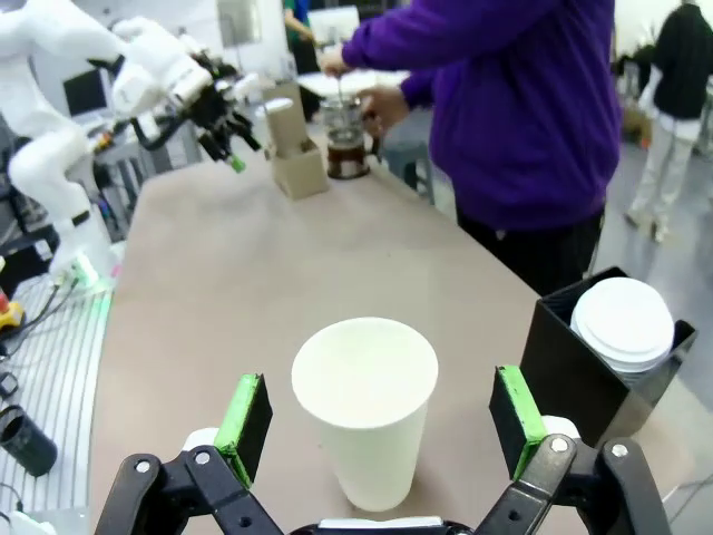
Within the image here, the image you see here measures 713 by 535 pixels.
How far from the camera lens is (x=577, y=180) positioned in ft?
1.86

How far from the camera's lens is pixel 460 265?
0.59 m

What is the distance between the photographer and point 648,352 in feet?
0.78

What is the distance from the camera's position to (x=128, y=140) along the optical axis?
2010 mm

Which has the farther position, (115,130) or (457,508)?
(115,130)

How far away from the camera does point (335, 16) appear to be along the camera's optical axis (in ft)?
14.52

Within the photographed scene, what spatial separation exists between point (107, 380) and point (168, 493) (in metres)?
0.48

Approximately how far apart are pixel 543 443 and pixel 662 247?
2741 mm

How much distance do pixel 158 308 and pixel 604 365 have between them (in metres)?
0.58

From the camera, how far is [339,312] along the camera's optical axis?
20.80 inches

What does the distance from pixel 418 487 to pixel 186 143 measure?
2.38 metres

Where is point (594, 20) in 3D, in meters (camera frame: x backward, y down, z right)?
(-0.442, -0.381, 0.354)

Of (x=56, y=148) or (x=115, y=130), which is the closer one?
(x=56, y=148)

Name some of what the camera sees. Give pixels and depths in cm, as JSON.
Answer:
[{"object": "cup", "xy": [367, 389], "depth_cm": 22.9}]

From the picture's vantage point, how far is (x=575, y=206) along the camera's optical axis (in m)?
0.59

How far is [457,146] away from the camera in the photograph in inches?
25.91

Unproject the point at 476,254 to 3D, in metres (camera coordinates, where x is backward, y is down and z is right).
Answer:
(-0.603, -0.033, 0.183)

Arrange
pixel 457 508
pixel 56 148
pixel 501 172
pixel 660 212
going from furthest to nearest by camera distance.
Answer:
pixel 660 212 → pixel 56 148 → pixel 501 172 → pixel 457 508
